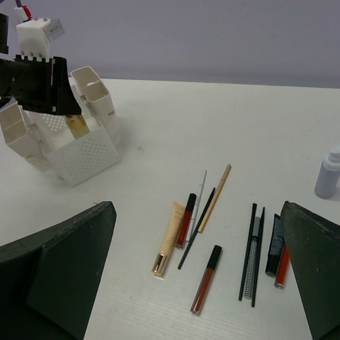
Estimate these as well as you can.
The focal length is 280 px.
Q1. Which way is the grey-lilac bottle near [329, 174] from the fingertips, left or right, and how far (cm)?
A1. right 20.6

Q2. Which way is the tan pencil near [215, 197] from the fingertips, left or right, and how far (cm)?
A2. right 3.3

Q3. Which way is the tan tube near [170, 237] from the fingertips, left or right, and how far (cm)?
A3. left 4.3

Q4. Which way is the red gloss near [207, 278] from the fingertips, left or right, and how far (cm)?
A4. right 1.6

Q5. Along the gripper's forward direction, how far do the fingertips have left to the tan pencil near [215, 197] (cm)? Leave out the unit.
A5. 21.1

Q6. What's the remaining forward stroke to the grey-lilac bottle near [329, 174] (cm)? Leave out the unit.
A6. 19.5

